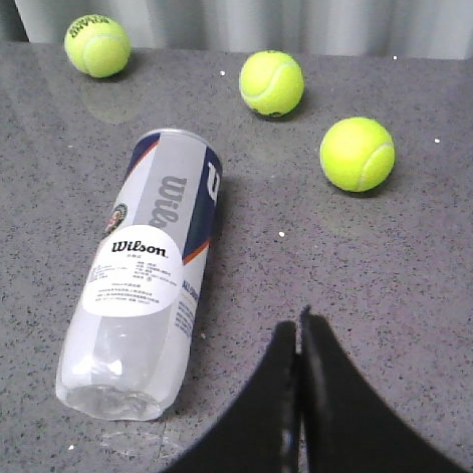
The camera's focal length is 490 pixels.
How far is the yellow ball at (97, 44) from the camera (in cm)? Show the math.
Actual span ≈ 6.7 cm
Opposite edges: (69, 59), (125, 31)
Apparent span = √((125 - 69)² + (59 - 31)²) = 63 px
Distance from the camera = focal length × actual span / apparent span = 490 × 6.7 / 63 = 52.1 cm
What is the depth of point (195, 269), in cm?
34.1
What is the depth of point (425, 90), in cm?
57.8
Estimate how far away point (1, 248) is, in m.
0.41
